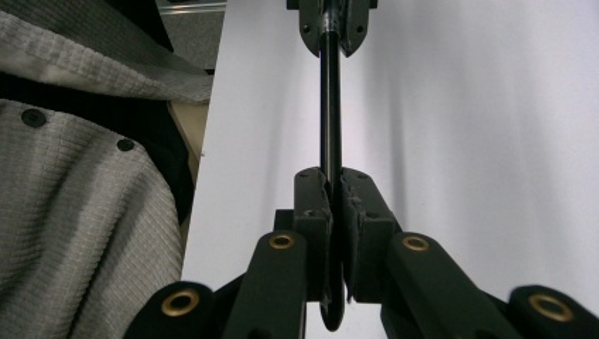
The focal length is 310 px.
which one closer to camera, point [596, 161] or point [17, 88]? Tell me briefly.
Going with point [596, 161].

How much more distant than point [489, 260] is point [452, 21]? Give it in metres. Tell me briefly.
The gap is 0.064 m.

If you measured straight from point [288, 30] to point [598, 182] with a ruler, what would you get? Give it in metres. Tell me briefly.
Roughly 0.239 m.

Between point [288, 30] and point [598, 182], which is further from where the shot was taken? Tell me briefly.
Point [288, 30] is further.

